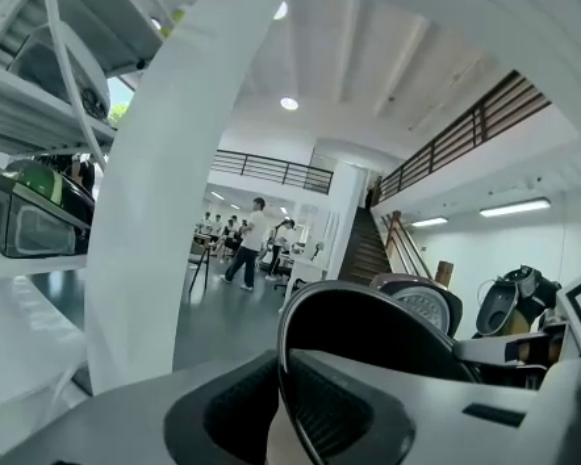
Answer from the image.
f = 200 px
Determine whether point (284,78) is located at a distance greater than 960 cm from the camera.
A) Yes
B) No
B) No
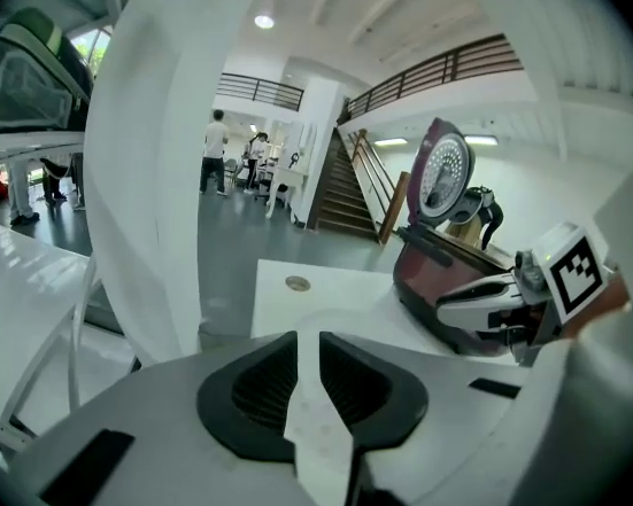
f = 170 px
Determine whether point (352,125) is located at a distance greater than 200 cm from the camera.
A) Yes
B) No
A) Yes
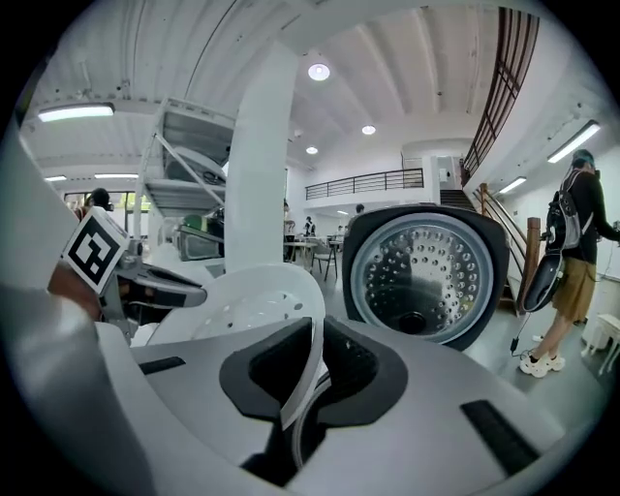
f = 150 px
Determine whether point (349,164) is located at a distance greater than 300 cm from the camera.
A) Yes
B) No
A) Yes
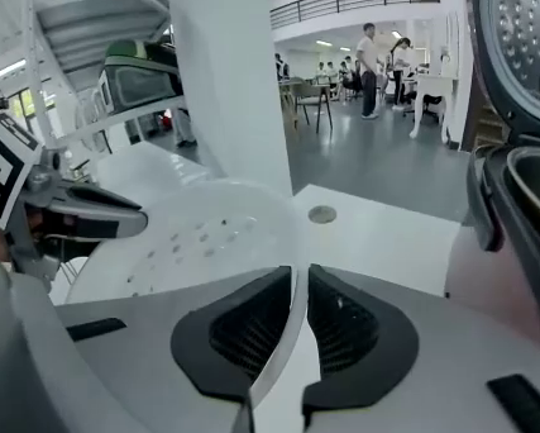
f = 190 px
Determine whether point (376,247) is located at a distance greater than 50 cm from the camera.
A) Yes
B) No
B) No
